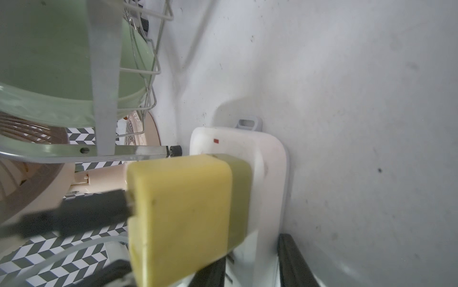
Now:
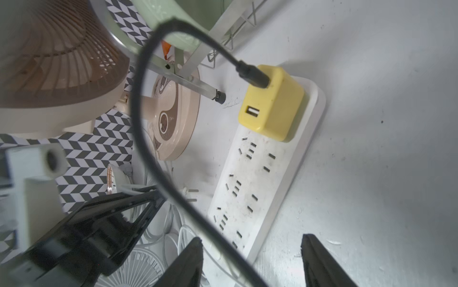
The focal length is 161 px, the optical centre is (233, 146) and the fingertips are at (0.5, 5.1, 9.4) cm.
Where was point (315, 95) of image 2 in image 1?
[259, 157]
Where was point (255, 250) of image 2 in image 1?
out of view
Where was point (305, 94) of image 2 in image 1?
[241, 164]
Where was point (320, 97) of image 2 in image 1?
[269, 154]
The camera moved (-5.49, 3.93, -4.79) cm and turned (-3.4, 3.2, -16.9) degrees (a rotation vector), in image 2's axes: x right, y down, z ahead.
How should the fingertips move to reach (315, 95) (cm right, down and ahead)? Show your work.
Same point in image 1: (259, 157)
Lens distortion: small
With the camera's turn undone = (259, 157) rotated by (3.4, -3.2, 16.9) degrees = (247, 153)
Disparity in x = 247 − 315 = -68 px
Pixels from centre = 247 − 233 = 14 px
Depth = (focal length × move right − pixels from centre × move ahead) ÷ disparity = (161 × (-5.49) − 14 × (-4.79)) ÷ (-68) = (-883.89 − (-67.06)) ÷ (-68) = -816.83 ÷ (-68) = 12.0 cm
Right of the camera ≈ 6.1 cm
Down from the camera ≈ -3.6 cm
Offset = (right, down, depth) − fingertips = (6.1, -3.6, 12.0) − (0.5, 5.1, 9.4) = (5.6, -8.7, 2.6) cm
Between the fingers? no
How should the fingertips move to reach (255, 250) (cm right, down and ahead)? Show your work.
Same point in image 1: out of view, so can't triangulate
Depth by eye ≈ 15.6 cm
Right of the camera ≈ 2.1 cm
Down from the camera ≈ 9.4 cm
Offset = (right, down, depth) − fingertips = (2.1, 9.4, 15.6) − (0.5, 5.1, 9.4) = (1.6, 4.3, 6.2) cm
Between the fingers? no
